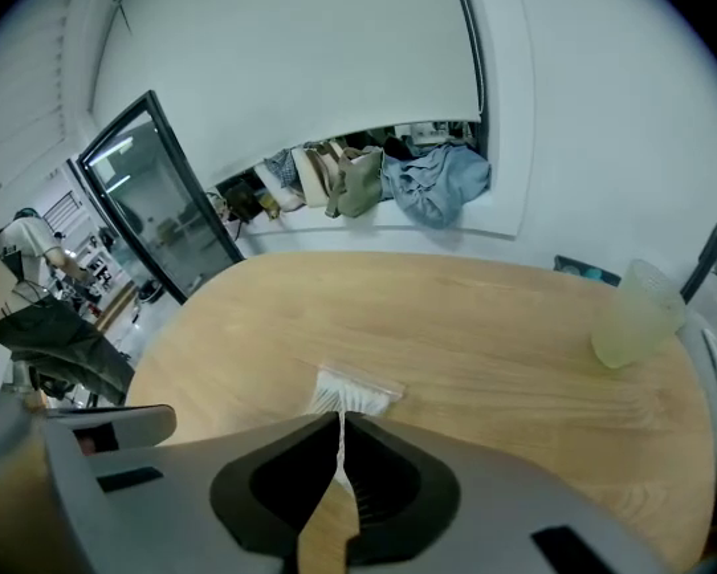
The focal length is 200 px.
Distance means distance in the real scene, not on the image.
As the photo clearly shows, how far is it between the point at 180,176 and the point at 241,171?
0.625 m

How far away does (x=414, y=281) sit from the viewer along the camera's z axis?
0.276 meters

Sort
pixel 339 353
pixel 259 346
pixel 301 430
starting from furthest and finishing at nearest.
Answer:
pixel 259 346, pixel 339 353, pixel 301 430

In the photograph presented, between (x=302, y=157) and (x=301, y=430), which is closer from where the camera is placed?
(x=301, y=430)

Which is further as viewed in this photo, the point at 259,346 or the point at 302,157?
the point at 302,157

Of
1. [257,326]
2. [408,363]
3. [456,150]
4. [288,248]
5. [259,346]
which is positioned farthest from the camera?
[288,248]

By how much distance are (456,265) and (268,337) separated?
28.6cm

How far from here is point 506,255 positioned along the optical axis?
0.638 meters

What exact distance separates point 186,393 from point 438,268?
41.1 cm

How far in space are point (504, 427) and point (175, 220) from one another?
1003 millimetres

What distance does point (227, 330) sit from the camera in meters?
0.284

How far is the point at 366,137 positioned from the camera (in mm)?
837

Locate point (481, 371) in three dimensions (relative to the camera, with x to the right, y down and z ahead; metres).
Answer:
(0.120, 0.078, 0.169)

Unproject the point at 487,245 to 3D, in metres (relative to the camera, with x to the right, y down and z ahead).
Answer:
(0.449, -0.152, 0.652)

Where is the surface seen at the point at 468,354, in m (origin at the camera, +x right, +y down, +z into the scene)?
(0.113, 0.066, 0.185)

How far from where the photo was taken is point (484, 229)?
61.6 cm

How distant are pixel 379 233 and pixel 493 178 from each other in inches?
17.34

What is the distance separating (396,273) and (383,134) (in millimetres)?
1074

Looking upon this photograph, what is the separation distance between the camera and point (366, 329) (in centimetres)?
23.4

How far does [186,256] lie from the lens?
67.6cm

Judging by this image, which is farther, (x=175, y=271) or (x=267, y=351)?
(x=175, y=271)

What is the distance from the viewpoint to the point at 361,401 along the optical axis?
0.171m

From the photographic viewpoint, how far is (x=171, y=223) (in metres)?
0.584
